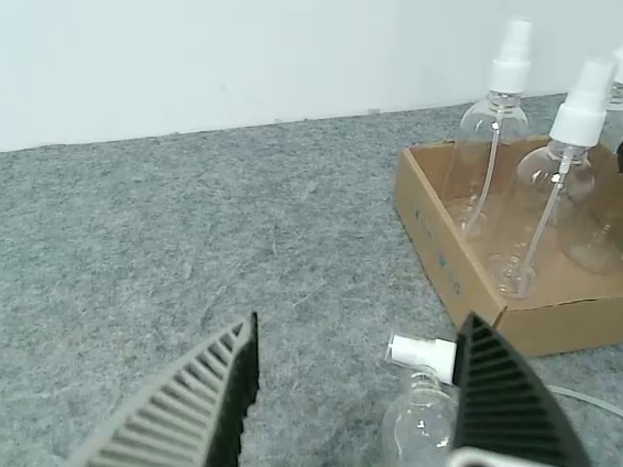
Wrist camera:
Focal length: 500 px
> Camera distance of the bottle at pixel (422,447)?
~23 cm
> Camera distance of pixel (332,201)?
~35 cm
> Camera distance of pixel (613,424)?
~23 cm
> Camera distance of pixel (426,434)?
~23 cm
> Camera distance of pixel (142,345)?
~26 cm
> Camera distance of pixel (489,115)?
~29 cm
